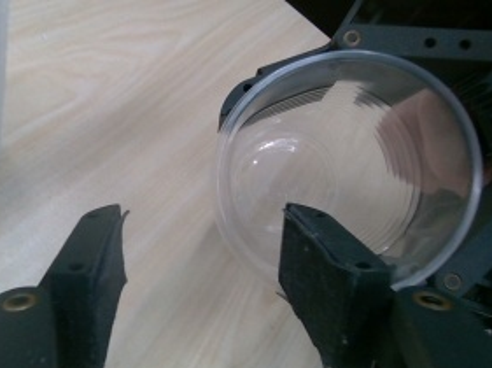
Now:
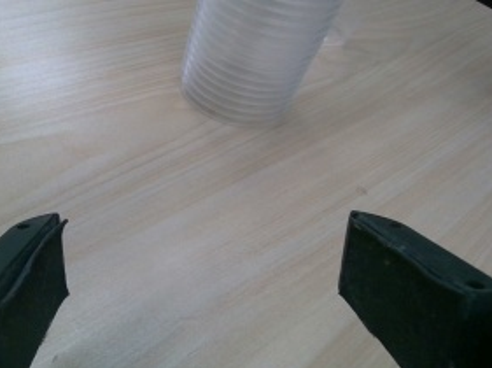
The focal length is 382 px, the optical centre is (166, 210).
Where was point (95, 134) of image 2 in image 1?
out of view
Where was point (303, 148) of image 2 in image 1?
[14, 225]
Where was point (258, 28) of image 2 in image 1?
out of view
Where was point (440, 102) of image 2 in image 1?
[199, 119]
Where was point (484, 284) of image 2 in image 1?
on the gripper
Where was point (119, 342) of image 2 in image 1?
out of view
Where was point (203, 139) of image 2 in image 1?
out of view
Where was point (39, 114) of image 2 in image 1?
out of view
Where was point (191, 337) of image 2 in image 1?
out of view
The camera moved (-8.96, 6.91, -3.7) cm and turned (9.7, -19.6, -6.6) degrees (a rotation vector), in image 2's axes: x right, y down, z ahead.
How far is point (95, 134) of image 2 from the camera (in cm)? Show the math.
In image 1: out of view, so can't triangulate
Estimated depth ≈ 19.7 cm
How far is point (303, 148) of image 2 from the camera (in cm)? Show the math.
In image 1: (14, 225)
Lens distortion: small
With the camera's turn undone = (14, 225) rotated by (-9.7, 19.6, 6.6) degrees = (146, 278)
Parallax in x = 146 - 303 = -157 px
Pixels from centre = 146 - 166 = -20 px
Depth = (focal length × move right - pixels from centre × move ahead) / parallax = (382 × (-8.96) - (-20) × (-3.7)) / (-157) = (-3422.72 - 74) / (-157) = -3496.72 / (-157) = 22.3 cm
